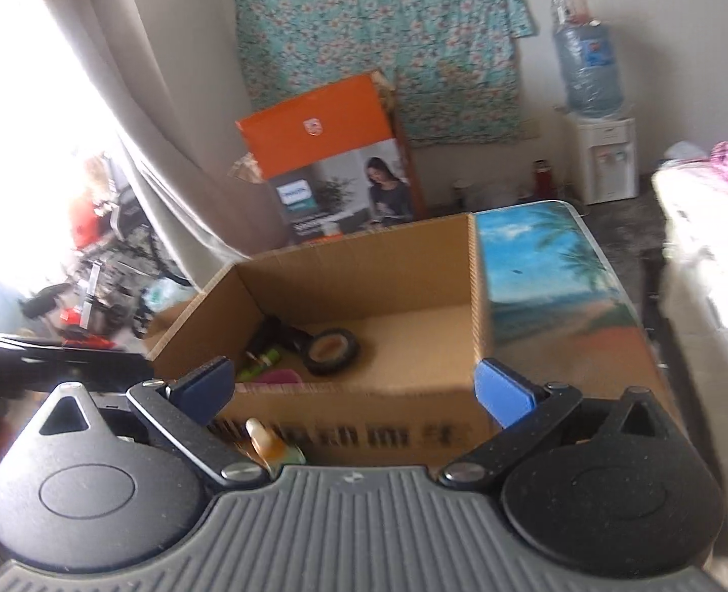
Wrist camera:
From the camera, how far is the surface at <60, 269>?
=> 188.3 cm
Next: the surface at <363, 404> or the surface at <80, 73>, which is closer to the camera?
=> the surface at <363, 404>
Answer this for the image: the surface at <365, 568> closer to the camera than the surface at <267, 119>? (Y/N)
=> Y
